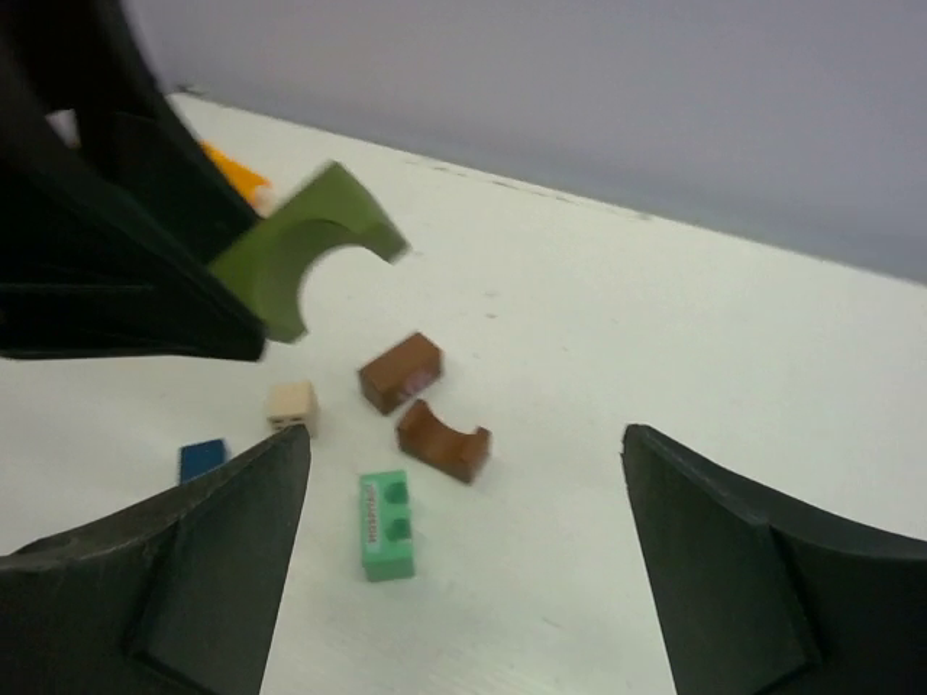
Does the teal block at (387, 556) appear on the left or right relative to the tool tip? Left!
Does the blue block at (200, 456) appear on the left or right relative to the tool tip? Left!
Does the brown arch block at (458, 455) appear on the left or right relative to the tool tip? Left!
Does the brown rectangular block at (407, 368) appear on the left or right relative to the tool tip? Left!
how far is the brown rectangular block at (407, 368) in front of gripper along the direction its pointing Roughly 18.0 centimeters.
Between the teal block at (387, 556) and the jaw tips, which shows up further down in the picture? The teal block at (387, 556) is further down in the picture.
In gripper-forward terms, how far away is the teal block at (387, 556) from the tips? Close to 3.9 centimeters.
